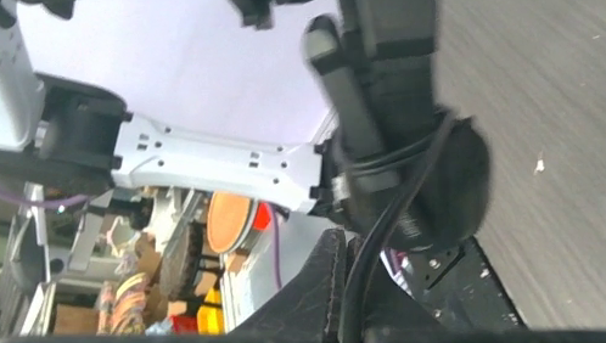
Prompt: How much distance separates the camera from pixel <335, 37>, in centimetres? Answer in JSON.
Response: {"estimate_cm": 19.1}

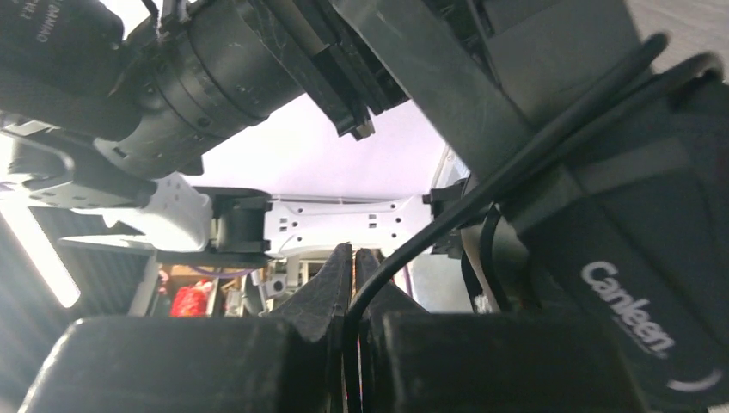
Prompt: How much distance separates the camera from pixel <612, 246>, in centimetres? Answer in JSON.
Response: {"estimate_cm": 8.1}

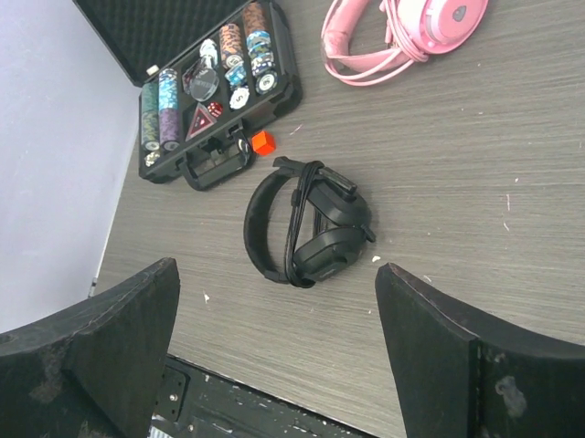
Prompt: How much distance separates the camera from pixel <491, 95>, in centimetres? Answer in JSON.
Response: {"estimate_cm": 45.3}

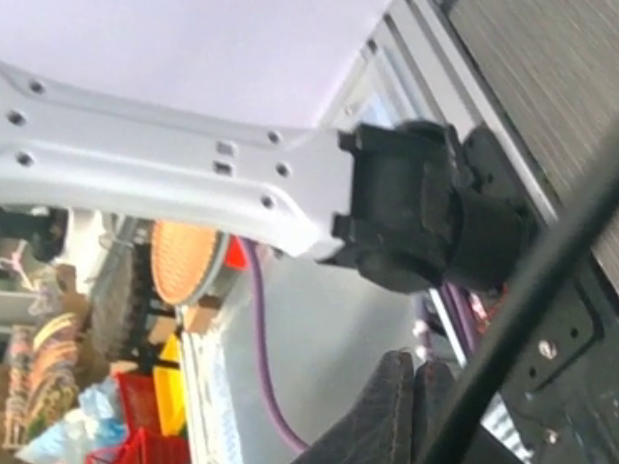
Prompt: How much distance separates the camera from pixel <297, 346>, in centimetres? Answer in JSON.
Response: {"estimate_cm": 72.8}

